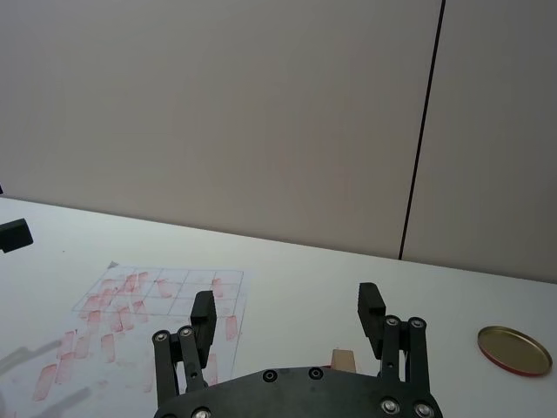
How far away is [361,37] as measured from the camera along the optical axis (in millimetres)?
420

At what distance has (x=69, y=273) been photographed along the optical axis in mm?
474

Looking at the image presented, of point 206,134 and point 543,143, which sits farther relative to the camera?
point 206,134

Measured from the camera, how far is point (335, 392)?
0.322 ft

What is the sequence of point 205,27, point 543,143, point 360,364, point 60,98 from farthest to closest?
point 60,98 → point 205,27 → point 543,143 → point 360,364

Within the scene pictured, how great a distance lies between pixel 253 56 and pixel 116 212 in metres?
0.39

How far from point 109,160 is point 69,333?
1.054 ft

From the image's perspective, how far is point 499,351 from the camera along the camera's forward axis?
36.0 centimetres

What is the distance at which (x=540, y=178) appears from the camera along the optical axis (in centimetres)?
42.3

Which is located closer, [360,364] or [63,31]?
[360,364]

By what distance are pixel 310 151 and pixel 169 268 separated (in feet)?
0.86

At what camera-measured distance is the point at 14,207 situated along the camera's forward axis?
0.66 m

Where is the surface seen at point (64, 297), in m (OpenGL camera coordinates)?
(-0.269, -0.112, -0.430)

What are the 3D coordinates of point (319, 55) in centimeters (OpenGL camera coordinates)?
(5.4, 19.9, -44.0)

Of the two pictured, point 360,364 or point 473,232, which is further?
point 473,232

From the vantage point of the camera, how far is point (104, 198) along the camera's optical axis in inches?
25.01

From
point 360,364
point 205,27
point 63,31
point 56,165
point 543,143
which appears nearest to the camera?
point 360,364

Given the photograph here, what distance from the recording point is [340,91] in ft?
1.48

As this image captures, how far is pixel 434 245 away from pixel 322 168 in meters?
0.20

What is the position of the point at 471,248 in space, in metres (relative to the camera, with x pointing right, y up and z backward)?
(0.274, -0.056, -0.482)

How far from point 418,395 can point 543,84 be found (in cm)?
43.5

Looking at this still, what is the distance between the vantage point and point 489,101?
1.336ft

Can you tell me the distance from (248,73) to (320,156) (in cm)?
15.3
